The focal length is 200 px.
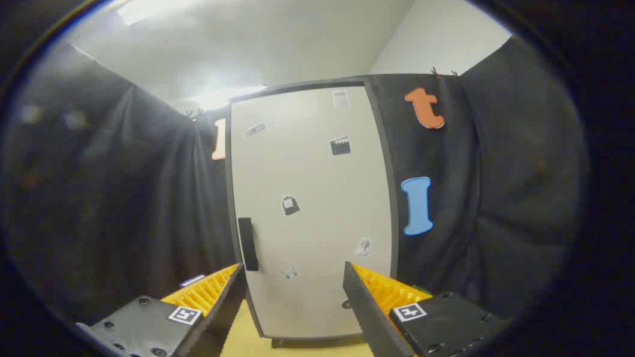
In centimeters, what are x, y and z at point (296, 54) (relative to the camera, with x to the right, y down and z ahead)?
(-18.6, -157.3, 175.1)

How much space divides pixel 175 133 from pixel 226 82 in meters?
1.545

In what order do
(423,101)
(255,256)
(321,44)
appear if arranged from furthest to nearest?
(321,44) → (423,101) → (255,256)

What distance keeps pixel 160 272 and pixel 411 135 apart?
1457 millimetres

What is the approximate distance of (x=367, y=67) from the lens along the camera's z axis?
2.089 meters

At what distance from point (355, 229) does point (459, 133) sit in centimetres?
87.7

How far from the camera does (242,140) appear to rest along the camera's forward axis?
430mm

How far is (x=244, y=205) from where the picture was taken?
411 mm

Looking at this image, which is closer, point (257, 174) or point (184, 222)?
point (257, 174)

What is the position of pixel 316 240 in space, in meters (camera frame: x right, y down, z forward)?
(-0.001, 0.148, 0.391)

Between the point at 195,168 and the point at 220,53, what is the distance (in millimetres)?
1508

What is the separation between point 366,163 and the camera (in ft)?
1.332

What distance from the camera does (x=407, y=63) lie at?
1.301 meters

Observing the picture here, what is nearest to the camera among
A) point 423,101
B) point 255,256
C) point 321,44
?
point 255,256

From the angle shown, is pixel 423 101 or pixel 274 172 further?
pixel 423 101

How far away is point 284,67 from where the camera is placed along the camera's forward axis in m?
1.964

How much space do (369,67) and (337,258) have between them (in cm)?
258.6

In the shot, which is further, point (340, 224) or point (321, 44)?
point (321, 44)

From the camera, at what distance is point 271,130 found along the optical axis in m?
0.427

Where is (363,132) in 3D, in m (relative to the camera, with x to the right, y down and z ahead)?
(0.101, -0.117, 0.414)

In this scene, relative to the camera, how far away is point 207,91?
207.1 cm

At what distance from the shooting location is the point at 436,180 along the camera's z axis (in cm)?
83.8

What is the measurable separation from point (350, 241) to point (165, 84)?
269.9 cm
